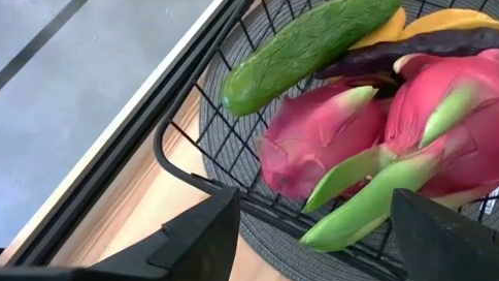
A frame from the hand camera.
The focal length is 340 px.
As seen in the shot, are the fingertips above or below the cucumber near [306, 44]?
Below.
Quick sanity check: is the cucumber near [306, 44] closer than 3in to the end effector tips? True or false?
False.
